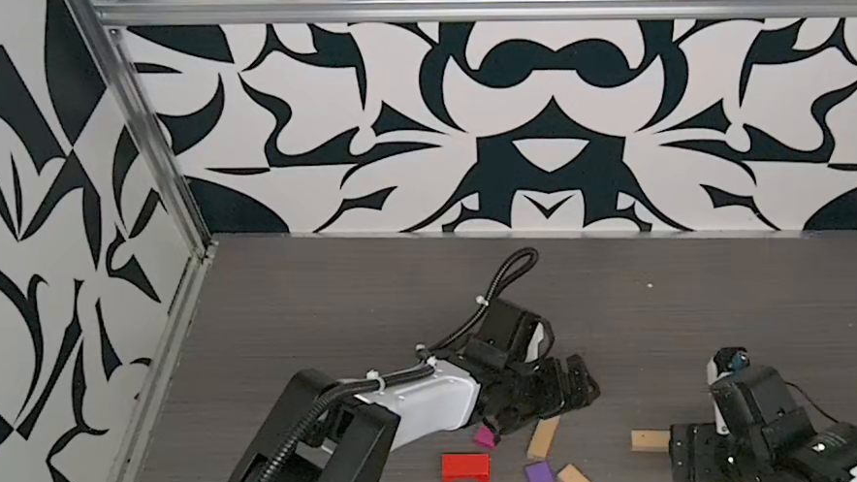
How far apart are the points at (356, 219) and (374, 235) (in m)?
0.041
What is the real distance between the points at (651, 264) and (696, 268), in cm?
7.6
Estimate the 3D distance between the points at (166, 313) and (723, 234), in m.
0.947
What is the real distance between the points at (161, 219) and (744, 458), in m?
0.972
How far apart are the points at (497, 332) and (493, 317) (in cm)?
1.7
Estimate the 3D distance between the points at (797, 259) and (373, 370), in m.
0.896
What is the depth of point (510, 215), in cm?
125.4
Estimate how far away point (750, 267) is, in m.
1.249
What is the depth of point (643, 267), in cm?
125.9
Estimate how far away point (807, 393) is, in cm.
77.9
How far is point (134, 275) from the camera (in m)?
1.098
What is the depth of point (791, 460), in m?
0.619
